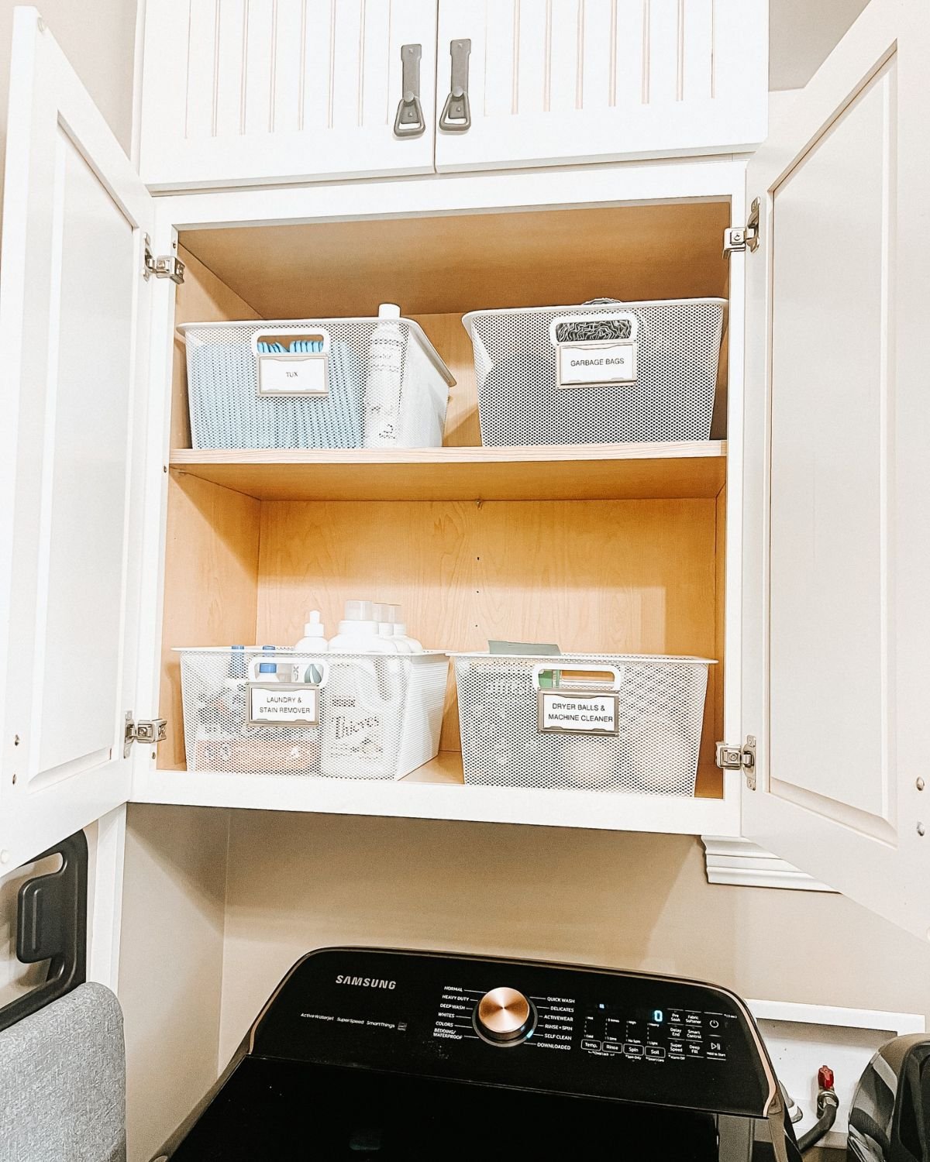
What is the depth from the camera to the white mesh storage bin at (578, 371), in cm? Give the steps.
Edge pixels: (475, 378), (718, 370)
Real size across the line of sight: about 27.4 cm
Apparent size = sqrt((718 - 475)^2 + (378 - 370)^2) = 243 px
Focal length: about 860 px
Depth = focal length * real size / apparent size = 860 * 27.4 / 243 = 97.0 cm
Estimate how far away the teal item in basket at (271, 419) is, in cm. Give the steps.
Edge pixels: (189, 398), (362, 395)
Real size across the line of sight: about 21.0 cm
Apparent size = sqrt((362 - 189)^2 + (398 - 395)^2) = 173 px
Depth = focal length * real size / apparent size = 860 * 21.0 / 173 = 104.4 cm
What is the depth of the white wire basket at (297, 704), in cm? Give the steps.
Edge pixels: (182, 706), (443, 716)
Real size across the line of sight: about 29.8 cm
Apparent size = sqrt((443 - 182)^2 + (716 - 706)^2) = 261 px
Depth = focal length * real size / apparent size = 860 * 29.8 / 261 = 98.2 cm
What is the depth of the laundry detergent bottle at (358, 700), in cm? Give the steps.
Edge pixels: (370, 600), (354, 778)
Real size across the line of sight: about 20.2 cm
Apparent size = sqrt((370 - 354)^2 + (778 - 600)^2) = 179 px
Depth = focal length * real size / apparent size = 860 * 20.2 / 179 = 97.1 cm
